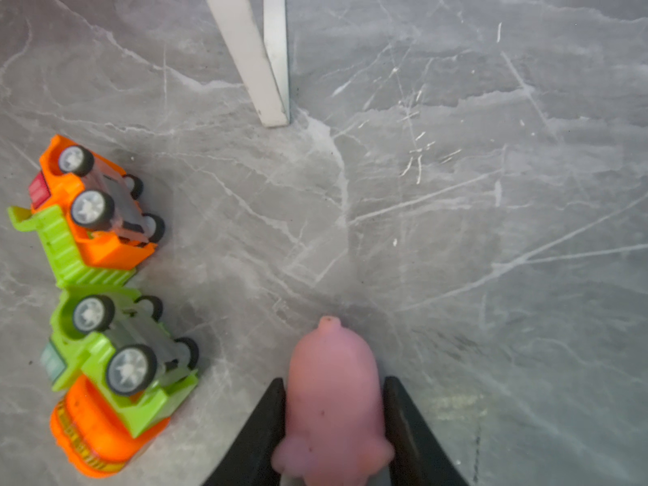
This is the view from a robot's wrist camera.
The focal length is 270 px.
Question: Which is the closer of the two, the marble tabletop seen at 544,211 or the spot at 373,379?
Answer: The spot at 373,379

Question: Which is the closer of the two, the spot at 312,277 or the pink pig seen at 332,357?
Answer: The pink pig seen at 332,357

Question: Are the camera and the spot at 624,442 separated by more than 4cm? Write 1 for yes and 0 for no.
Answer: 1

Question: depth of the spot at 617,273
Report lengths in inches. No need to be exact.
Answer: 4in

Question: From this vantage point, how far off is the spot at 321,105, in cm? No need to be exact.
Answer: 13cm

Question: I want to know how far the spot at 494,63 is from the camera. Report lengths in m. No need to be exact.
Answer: 0.13m

